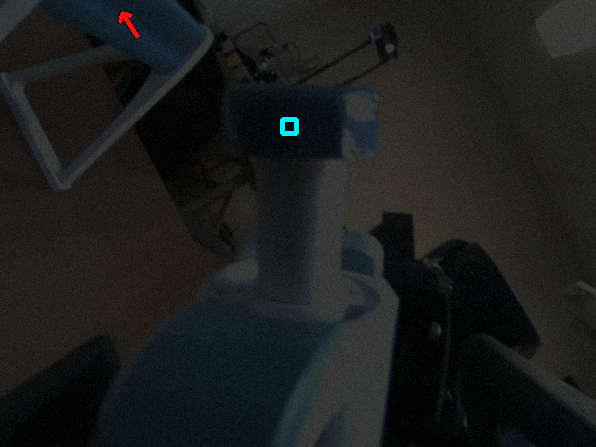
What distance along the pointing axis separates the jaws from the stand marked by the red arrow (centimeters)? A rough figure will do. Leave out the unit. 36
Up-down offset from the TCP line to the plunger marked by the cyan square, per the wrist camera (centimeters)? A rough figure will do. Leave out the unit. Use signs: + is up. 6
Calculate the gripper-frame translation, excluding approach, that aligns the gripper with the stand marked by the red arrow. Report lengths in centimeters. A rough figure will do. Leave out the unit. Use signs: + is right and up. [-16, 4]
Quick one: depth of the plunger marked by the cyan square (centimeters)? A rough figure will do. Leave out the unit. 6
